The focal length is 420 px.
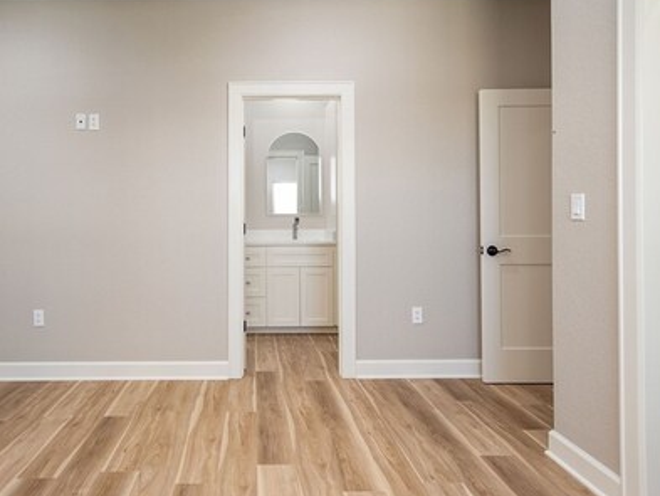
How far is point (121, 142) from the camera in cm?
265

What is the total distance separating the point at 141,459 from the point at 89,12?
2.79 m

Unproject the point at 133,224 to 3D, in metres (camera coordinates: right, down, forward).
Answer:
(-1.38, -0.17, 2.72)

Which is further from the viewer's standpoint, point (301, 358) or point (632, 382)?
point (301, 358)

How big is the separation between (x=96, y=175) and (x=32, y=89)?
747 mm

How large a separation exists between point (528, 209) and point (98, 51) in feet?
10.2

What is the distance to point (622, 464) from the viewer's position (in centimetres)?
184

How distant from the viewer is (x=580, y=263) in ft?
6.56

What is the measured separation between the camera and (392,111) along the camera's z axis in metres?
2.99

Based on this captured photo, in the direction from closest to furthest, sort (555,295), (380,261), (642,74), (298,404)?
(642,74)
(555,295)
(298,404)
(380,261)

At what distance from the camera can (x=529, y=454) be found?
7.29 feet

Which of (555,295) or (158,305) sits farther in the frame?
(158,305)

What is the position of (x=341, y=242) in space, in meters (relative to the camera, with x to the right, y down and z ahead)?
(0.04, -0.05, 3.00)

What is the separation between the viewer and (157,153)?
2.71m

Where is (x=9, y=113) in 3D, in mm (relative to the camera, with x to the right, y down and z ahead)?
(-2232, -930, 2496)

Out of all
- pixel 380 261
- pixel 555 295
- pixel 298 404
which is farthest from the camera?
pixel 380 261

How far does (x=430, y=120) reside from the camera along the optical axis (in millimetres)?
3043

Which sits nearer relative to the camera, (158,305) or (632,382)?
(632,382)

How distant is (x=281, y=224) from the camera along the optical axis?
450 cm

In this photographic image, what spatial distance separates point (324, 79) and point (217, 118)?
80 centimetres

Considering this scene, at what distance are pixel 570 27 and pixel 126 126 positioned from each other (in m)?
2.53

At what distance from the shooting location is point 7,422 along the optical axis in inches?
81.4

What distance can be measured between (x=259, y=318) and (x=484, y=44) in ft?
9.46
